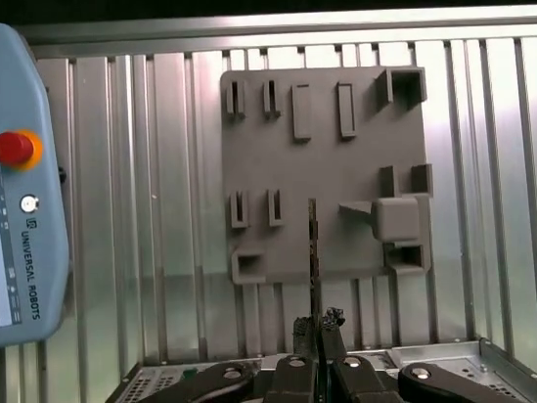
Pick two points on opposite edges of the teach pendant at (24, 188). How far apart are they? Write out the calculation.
Actual size ≈ 28.1 cm
Edges: (24, 40), (24, 342)
Size in the image = 342 − 40 = 302 px
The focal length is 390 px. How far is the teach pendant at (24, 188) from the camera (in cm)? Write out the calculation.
Distance = focal length × actual size ÷ size in the image = 390 × 28.1 ÷ 302 = 36.3 cm
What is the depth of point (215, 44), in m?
0.405
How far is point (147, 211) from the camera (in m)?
0.394
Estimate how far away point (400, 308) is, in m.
0.402
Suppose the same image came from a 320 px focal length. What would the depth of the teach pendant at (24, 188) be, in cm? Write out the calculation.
Distance = focal length × actual size ÷ size in the image = 320 × 28.1 ÷ 302 = 29.8 cm
